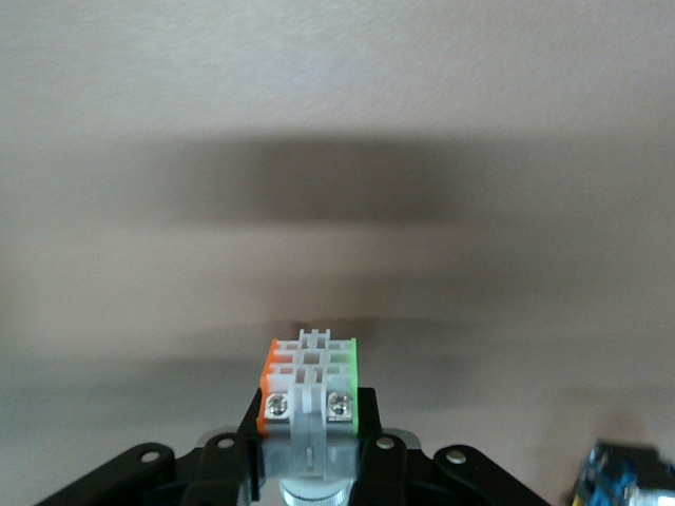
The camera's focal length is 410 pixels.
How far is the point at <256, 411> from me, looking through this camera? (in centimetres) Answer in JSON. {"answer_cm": 14}
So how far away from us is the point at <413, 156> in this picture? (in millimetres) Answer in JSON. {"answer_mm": 143}
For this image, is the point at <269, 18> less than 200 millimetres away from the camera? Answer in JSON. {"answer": true}
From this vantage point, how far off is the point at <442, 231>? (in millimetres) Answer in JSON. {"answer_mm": 155}
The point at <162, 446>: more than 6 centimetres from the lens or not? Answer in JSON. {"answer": true}
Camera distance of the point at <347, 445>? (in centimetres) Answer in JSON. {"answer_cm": 12}
